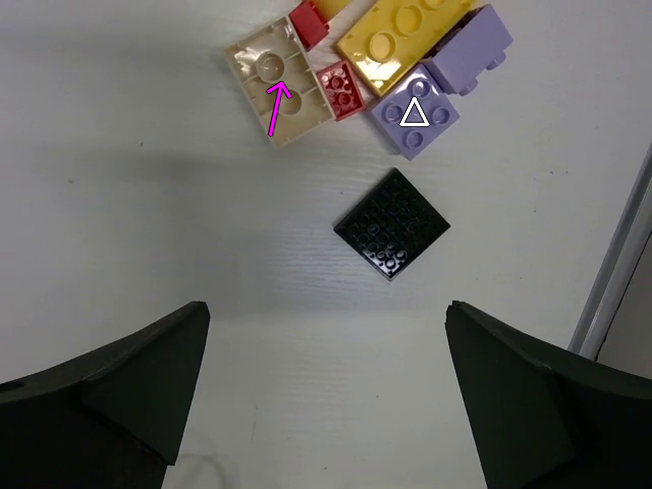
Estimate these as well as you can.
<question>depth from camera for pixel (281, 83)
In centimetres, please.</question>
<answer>17.4 cm</answer>
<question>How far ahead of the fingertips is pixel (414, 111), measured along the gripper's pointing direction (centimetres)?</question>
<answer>8.9 cm</answer>
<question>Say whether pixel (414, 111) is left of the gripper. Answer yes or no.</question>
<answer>no</answer>
